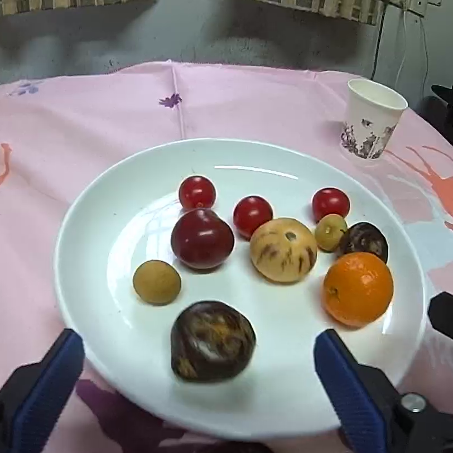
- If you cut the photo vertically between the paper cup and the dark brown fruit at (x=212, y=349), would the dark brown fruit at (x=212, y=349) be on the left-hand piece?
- Yes
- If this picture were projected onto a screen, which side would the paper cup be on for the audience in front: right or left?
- Right
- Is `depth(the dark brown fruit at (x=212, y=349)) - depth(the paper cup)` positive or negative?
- Negative
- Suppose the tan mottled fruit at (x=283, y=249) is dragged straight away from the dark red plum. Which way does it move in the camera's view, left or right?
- Right
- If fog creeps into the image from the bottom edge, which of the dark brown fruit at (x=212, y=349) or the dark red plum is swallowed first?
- The dark brown fruit
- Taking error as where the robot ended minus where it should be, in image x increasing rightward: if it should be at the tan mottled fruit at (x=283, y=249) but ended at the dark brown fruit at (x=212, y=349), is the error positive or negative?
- Negative
